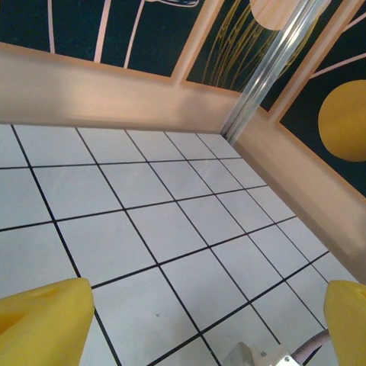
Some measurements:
Query: Please compute the straight-line distance between the white tiled floor at pixel (190, 228) and point (200, 296). Use a full sentence.
Result: The actual distance between the white tiled floor at pixel (190, 228) and point (200, 296) is close to 116mm.
Query: Please compute the straight-line distance between point (197, 190) and point (264, 194). Use a full sentence.
Result: The actual distance between point (197, 190) and point (264, 194) is close to 187mm.
Query: Please compute the straight-line distance between point (34, 199) and point (103, 129). Use a full sentence.
Result: The actual distance between point (34, 199) and point (103, 129) is close to 226mm.
Query: Please compute the straight-line distance between point (288, 82) and point (126, 253). Use a full sentence.
Result: The actual distance between point (288, 82) and point (126, 253) is close to 598mm.
